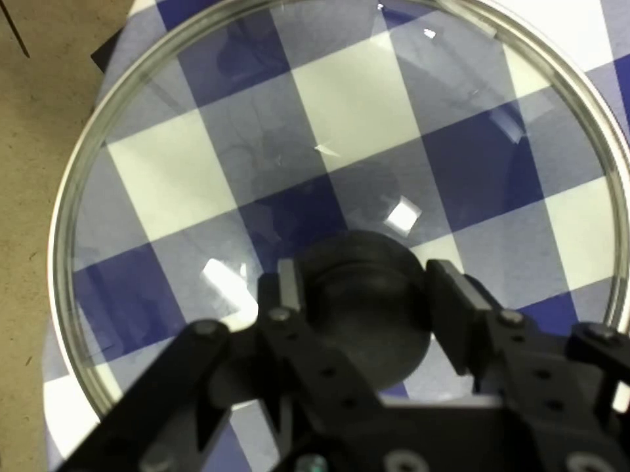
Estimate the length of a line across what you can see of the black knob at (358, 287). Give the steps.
Physical size ≈ 5.5 cm
Edge pixels: (315, 244), (425, 354)
Apparent size = √((425 - 315)² + (354 - 244)²) = 156 px
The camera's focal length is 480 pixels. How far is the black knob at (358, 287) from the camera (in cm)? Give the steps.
Distance from the camera = focal length × physical size / apparent size = 480 × 5.5 / 156 = 16.9 cm
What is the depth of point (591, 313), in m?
0.216
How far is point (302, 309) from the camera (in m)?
0.134
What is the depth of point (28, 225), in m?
1.043
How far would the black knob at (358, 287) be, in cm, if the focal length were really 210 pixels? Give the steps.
Distance from the camera = focal length × physical size / apparent size = 210 × 5.5 / 156 = 7.4 cm
